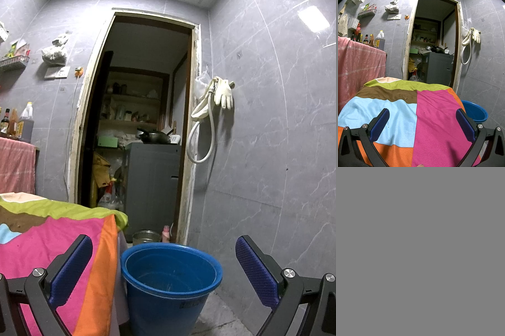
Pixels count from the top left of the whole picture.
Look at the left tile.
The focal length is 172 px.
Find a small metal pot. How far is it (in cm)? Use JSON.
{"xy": [146, 237], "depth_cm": 129.3}
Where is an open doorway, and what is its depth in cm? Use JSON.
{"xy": [141, 145], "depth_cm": 132.5}
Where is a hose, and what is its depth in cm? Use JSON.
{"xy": [213, 131], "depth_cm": 92.0}
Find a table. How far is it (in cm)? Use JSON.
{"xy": [32, 257], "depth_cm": 20.5}
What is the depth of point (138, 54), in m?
1.675
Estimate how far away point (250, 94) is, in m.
0.662
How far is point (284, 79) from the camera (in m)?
0.451
